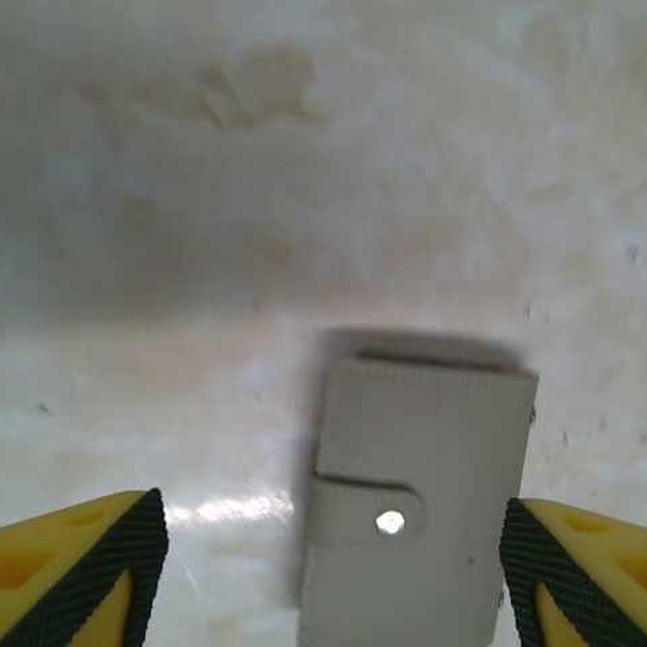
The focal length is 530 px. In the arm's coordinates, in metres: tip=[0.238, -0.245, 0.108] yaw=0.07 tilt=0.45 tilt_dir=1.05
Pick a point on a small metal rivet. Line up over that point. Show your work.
Small metal rivet: pixel (388, 522)
Where the gripper would land: (264, 402)
Offset right in the image ≈ 0.039 m
Offset up in the image ≈ -0.039 m
Image right, in the arm's axes = (cos(yaw), sin(yaw)) = (cos(0.07), sin(0.07)) = (0.998, 0.070)
Image up, in the arm's axes = (-sin(yaw), cos(yaw)) = (-0.070, 0.998)
Move = offset right × image right + offset up × image up = 0.039 × (0.998, 0.070) + (-0.039) × (-0.070, 0.998) = (0.042, -0.036) m
Target = tip + move = (0.238, -0.245) + (0.042, -0.036) = (0.280, -0.281) m
Distance to move = √(0.042² + (-0.036)²) = 0.055 m
Lined up before the move (within 0.02 m)? 0.055 ≥ 0.02, so no
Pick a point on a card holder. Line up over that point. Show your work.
Card holder: pixel (422, 444)
Where the gripper would land: (264, 402)
Offset right in the image ≈ 0.051 m
Offset up in the image ≈ -0.013 m
Image right, in the arm's axes = (cos(yaw), sin(yaw)) = (cos(0.07), sin(0.07)) = (0.998, 0.070)
Image up, in the arm's axes = (-sin(yaw), cos(yaw)) = (-0.070, 0.998)
Move = offset right × image right + offset up × image up = 0.051 × (0.998, 0.070) + (-0.013) × (-0.070, 0.998) = (0.052, -0.009) m
Target = tip + move = (0.238, -0.245) + (0.052, -0.009) = (0.290, -0.254) m
Distance to move = √(0.052² + (-0.009)²) = 0.053 m
Lined up before the move (within 0.02 m)? 0.053 ≥ 0.02, so no
